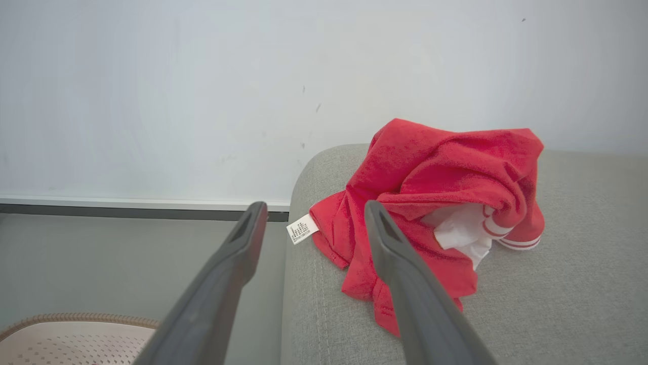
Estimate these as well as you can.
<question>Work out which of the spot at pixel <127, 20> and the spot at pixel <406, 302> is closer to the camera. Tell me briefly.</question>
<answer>The spot at pixel <406, 302> is in front.</answer>
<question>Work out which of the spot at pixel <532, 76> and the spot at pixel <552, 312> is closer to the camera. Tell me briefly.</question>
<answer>The spot at pixel <552, 312> is in front.</answer>
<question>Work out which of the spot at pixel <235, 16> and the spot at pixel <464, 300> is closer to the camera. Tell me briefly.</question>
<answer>The spot at pixel <464, 300> is in front.</answer>
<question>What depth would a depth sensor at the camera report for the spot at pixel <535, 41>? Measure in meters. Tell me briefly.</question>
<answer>Depth: 0.425m.</answer>
